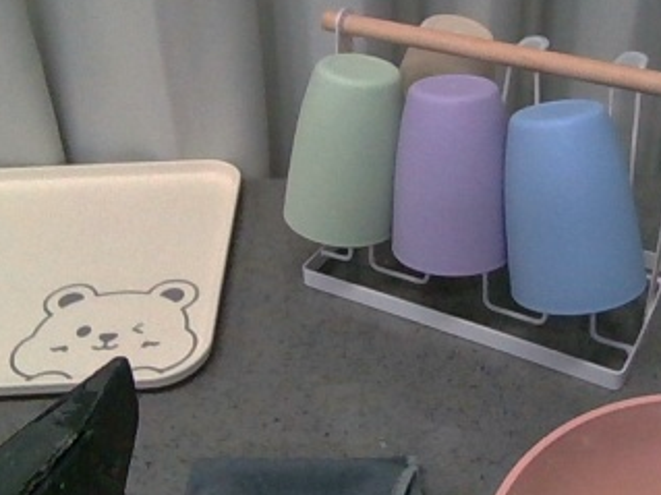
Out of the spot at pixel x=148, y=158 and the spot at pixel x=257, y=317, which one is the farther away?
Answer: The spot at pixel x=148, y=158, it's more distant.
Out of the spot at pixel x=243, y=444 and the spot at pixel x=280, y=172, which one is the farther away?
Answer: The spot at pixel x=280, y=172, it's more distant.
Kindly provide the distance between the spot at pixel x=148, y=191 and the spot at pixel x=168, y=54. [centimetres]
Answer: Close to 12.0 cm.
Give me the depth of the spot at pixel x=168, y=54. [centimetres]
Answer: 67.6 cm from the camera.
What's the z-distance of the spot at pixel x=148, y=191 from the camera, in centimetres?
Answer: The camera is 72.1 cm from the spot at pixel x=148, y=191.
